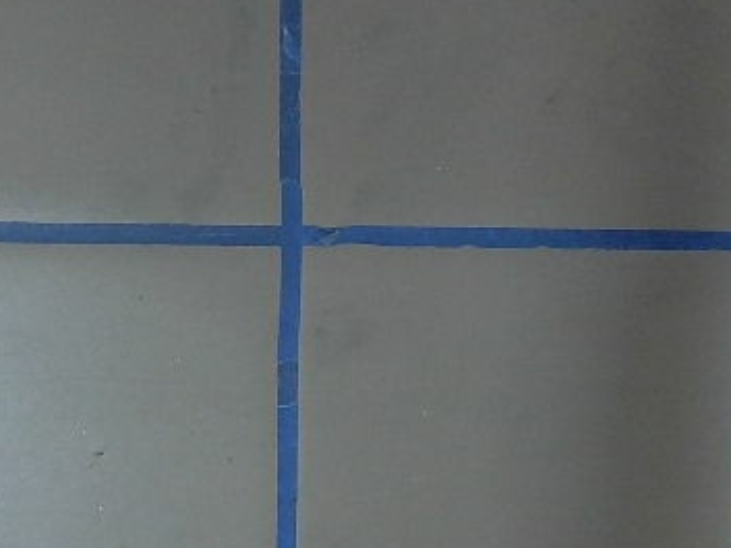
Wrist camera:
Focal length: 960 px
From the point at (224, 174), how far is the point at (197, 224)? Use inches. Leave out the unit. 1.1
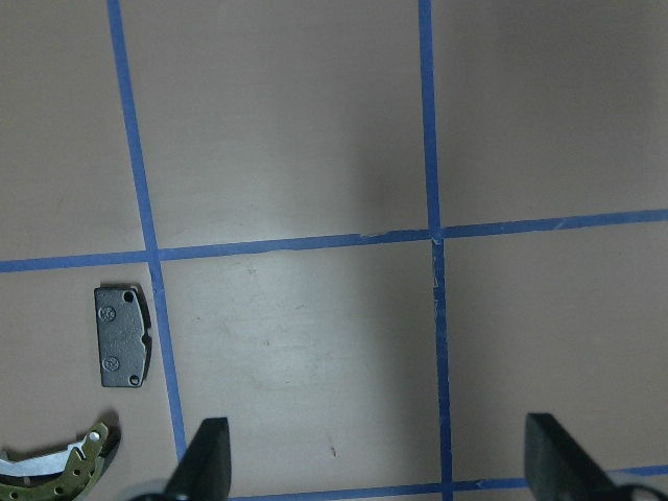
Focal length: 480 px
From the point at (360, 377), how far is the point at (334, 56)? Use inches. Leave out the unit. 10.7
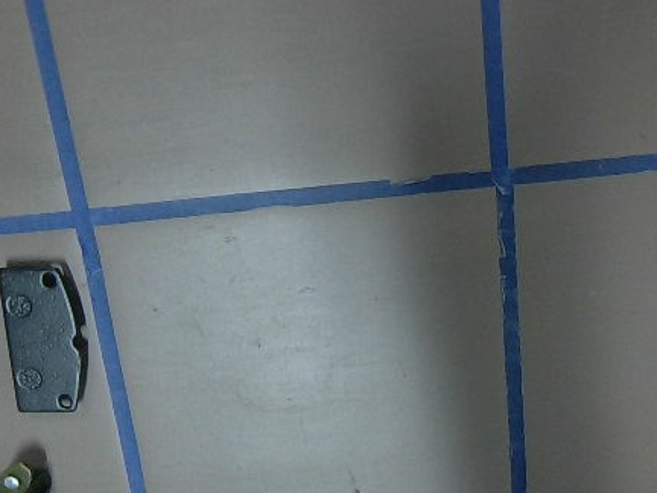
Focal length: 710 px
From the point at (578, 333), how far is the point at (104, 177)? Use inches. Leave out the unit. 11.4
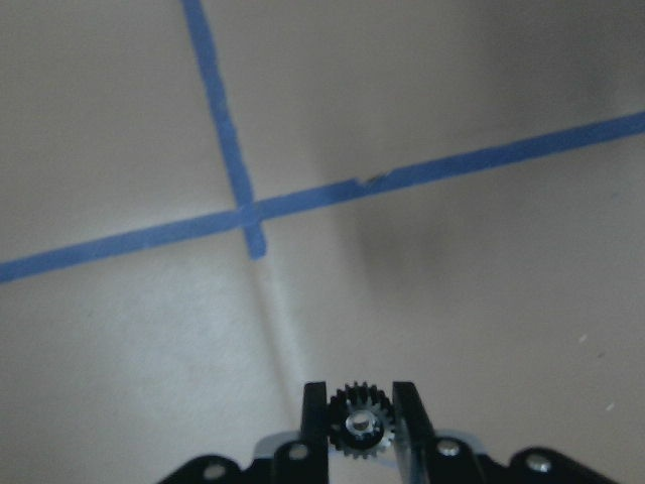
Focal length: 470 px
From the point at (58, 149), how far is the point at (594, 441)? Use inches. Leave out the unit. 11.9
